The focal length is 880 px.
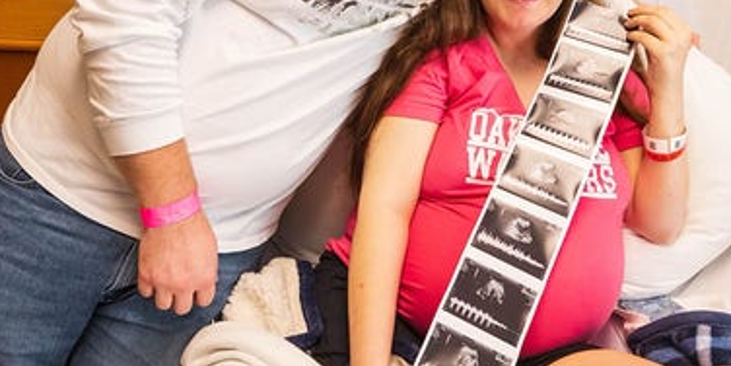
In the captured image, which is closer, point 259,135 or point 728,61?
point 259,135

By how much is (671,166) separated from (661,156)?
0.07ft

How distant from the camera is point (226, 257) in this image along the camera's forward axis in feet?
4.53

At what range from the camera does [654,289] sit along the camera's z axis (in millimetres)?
1366

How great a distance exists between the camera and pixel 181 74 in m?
1.22

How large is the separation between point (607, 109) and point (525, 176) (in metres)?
0.16

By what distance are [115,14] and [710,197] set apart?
0.90 meters

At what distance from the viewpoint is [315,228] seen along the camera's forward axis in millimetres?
1518

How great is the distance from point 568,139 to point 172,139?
1.81ft

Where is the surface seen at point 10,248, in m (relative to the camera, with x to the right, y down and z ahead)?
(-0.50, 0.09, 1.29)

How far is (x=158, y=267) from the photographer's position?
125cm

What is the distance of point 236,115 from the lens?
49.2 inches

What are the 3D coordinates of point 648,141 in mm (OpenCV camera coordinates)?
(415, -61, 1260)

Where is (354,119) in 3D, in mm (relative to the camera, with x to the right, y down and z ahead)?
(-16, -99, 1375)

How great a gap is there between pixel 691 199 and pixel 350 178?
1.77 ft

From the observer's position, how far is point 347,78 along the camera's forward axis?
131 cm

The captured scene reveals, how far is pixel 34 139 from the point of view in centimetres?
130

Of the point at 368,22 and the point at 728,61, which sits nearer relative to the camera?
the point at 368,22

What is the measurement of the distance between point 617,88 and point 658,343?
368mm

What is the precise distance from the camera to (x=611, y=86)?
1.26m
